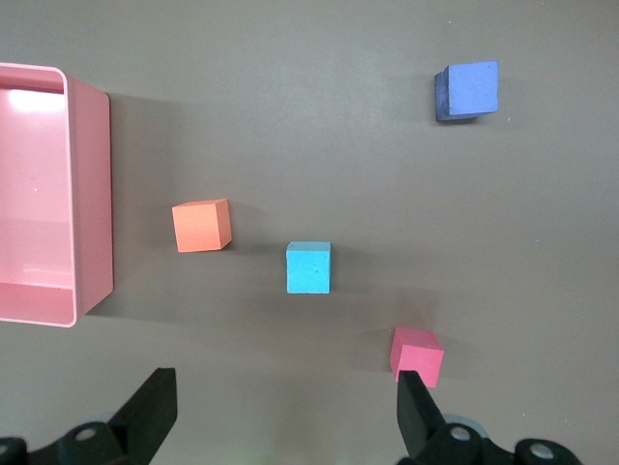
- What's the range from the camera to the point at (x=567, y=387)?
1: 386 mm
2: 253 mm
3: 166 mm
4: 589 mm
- 4
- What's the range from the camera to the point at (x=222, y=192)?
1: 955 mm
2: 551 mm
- 2
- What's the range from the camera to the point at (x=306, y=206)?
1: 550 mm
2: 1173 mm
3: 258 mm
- 1
